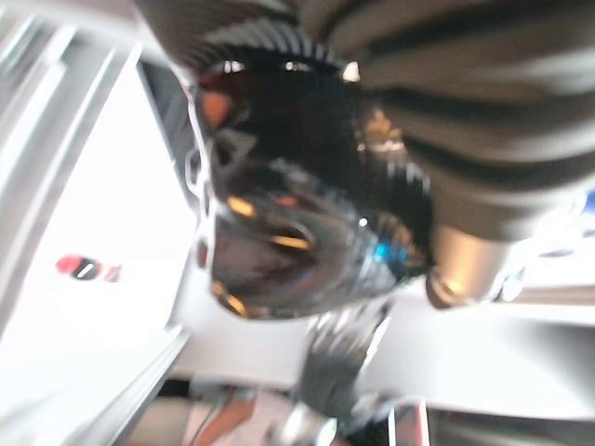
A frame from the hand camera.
Pixel (376,186) lies at roughly 0.086 m from the camera.
Pixel (229,105) appears at a camera distance of 0.078 m.
Looking through the camera, pixel (442,159) is about 0.066 m away.
Pixel (228,57) is at a depth of 0.075 m.
In camera coordinates, pixel (481,221) has a depth of 0.071 m.
The distance separating pixel (442,159) and pixel (376,186) is roughly 0.023 m.
